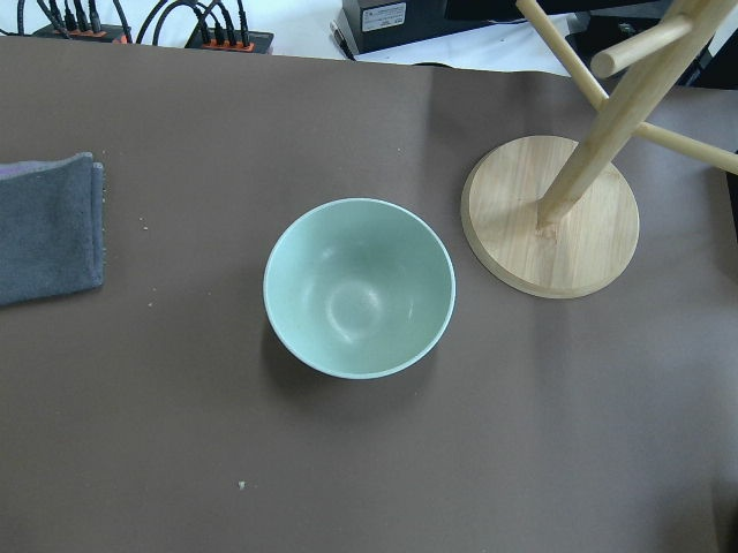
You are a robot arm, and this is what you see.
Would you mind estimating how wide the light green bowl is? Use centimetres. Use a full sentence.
The width across the light green bowl works out to 13.2 cm.
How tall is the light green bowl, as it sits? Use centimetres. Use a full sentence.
The light green bowl rises 5.5 cm from the tabletop.
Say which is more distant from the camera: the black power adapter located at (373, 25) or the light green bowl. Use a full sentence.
Depth comparison of the black power adapter located at (373, 25) and the light green bowl: the farther is the black power adapter.
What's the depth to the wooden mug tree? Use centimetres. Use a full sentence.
In camera coordinates, the wooden mug tree has a depth of 43.0 cm.
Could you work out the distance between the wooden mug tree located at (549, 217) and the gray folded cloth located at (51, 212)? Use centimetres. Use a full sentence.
The estimated distance from the gray folded cloth located at (51, 212) to the wooden mug tree located at (549, 217) is 40.5 cm.
